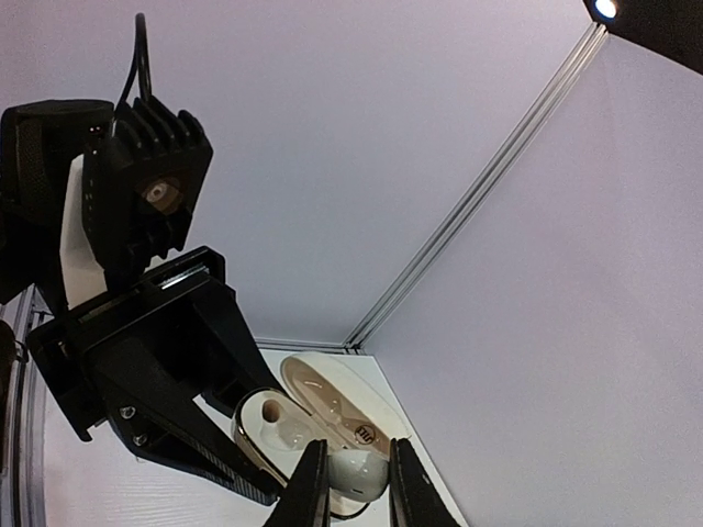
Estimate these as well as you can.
<question>Which one's further back, pixel (243, 87) or pixel (544, 52)?</question>
<answer>pixel (544, 52)</answer>
<question>Say how far pixel (243, 87) is from pixel (424, 299).</question>
<answer>57.4 cm</answer>
<question>Work out which of pixel (424, 299) and pixel (246, 466) is closer to the camera.</question>
<answer>pixel (246, 466)</answer>
<question>Estimate, in the real 3D scene, the distance from pixel (521, 267) to pixel (544, 52).</question>
<answer>43.0 cm</answer>
<question>Report the depth value at pixel (336, 322).</question>
<answer>86.8 cm</answer>
<question>the depth at pixel (567, 388)?</question>
<answer>54.4 cm</answer>
<question>dist pixel (336, 322) to pixel (567, 388)?</question>
<answer>52.3 cm</answer>
<question>What is the distance between the camera and pixel (521, 267)?</question>
<answer>66.1 cm</answer>
